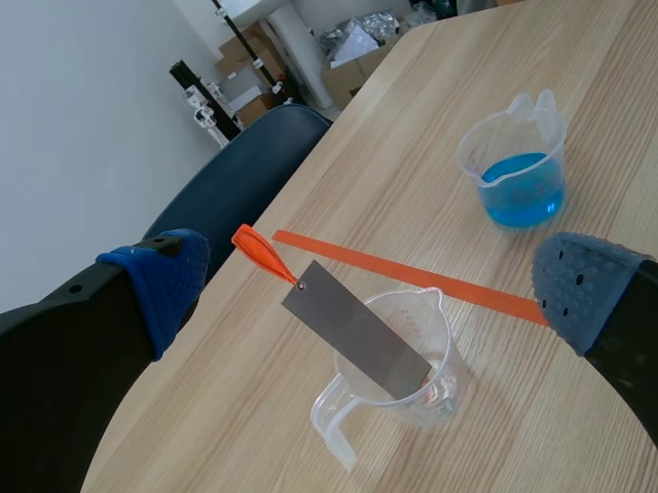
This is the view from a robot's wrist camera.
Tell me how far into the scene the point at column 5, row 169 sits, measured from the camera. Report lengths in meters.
Around 1.043 m.
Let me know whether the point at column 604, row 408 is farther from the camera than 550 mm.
No
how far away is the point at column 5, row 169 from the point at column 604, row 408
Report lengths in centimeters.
I get 133.2 cm.
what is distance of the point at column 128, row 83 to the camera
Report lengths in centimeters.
About 156.6 cm from the camera.
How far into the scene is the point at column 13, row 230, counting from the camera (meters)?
Estimated at 1.011 m.
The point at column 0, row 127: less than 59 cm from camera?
No
